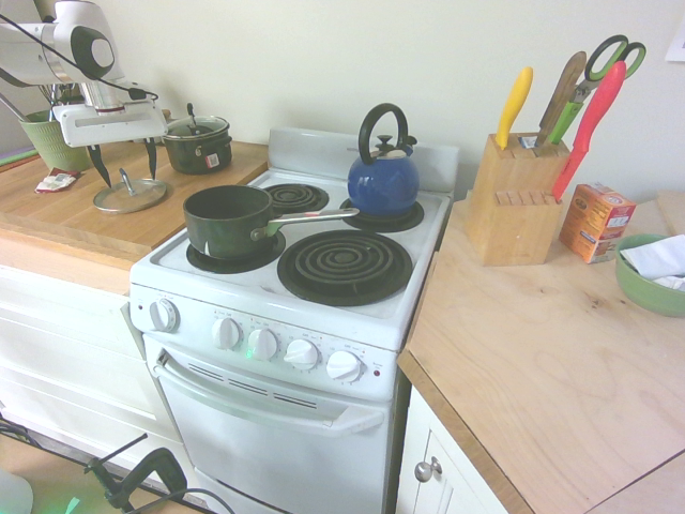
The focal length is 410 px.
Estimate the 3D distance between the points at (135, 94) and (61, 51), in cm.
16.0
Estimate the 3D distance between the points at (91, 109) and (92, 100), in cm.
3.0
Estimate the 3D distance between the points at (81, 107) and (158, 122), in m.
0.141
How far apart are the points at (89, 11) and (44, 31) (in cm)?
10.0
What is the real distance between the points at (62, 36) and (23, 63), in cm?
8.3
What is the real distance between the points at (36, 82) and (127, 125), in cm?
16.8
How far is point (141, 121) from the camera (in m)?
0.874
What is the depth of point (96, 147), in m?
0.870
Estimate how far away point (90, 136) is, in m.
0.851
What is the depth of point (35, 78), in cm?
71.3
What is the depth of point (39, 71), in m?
0.700
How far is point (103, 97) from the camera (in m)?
0.808
